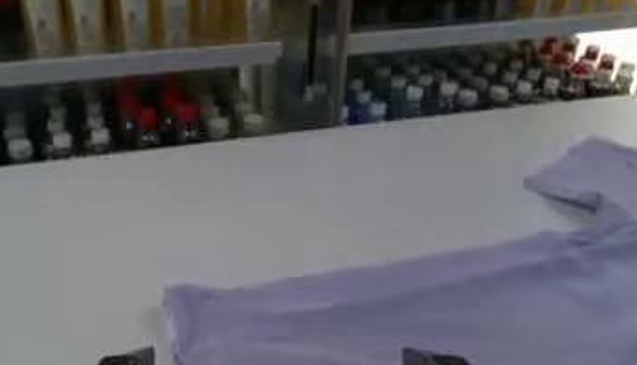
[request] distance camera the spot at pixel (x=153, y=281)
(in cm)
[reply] 38.8
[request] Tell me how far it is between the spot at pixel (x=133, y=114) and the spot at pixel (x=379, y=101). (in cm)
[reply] 50.0
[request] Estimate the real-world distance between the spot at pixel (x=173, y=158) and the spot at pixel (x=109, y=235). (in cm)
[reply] 12.5
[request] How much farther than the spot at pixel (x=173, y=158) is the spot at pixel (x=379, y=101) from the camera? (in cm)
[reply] 74.1
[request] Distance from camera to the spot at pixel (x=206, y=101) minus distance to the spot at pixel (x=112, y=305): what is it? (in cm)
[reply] 85.6
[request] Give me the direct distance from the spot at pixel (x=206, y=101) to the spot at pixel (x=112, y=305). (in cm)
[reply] 89.5
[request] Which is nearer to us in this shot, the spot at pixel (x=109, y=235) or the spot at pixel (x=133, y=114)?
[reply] spot at pixel (x=109, y=235)
